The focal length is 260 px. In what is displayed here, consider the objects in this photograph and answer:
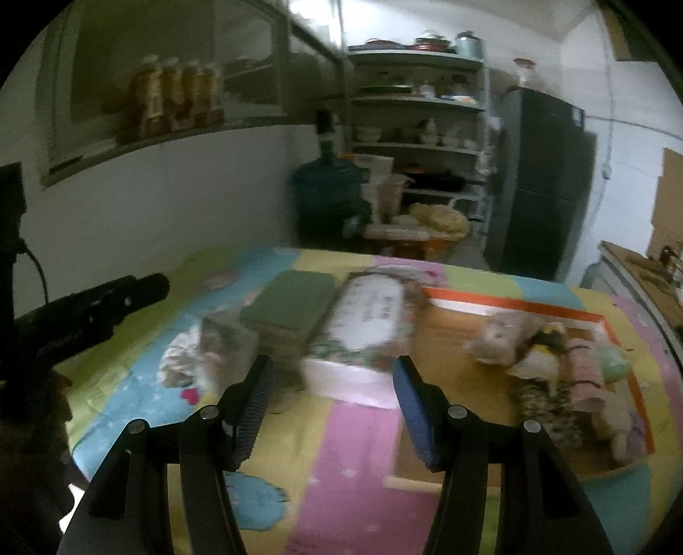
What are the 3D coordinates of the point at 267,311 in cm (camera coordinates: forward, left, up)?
(23.4, 6.3, -1.8)

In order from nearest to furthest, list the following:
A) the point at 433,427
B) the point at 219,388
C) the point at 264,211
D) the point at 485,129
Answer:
1. the point at 433,427
2. the point at 219,388
3. the point at 264,211
4. the point at 485,129

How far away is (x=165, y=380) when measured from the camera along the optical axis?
219 millimetres

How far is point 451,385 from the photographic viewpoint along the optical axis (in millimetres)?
221

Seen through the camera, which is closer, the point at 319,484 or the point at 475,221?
the point at 319,484

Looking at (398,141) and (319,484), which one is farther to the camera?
(398,141)

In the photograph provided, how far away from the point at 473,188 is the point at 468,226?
87.7 centimetres

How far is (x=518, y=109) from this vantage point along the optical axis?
1.078 meters

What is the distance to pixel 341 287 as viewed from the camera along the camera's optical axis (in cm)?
27.4

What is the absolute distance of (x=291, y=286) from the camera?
26.5 cm

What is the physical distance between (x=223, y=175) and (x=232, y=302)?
396mm

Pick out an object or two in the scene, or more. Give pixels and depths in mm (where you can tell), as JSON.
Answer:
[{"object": "water jug", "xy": [329, 197]}, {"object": "white box", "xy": [354, 376], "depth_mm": 193}, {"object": "printed pack", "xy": [372, 314], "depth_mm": 232}, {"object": "fridge", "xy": [547, 179], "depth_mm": 1246}, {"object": "green box", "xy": [295, 305], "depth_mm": 238}, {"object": "orange-edged cardboard tray", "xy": [512, 305], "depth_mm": 276}]

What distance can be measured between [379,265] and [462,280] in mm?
135

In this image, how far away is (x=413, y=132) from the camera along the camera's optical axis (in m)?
1.606

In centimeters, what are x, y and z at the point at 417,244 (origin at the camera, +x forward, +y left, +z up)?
(96.2, -30.9, 18.0)

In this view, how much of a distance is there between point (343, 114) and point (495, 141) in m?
1.223

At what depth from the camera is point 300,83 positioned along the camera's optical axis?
3.487ft

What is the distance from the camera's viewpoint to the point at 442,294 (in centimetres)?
30.2
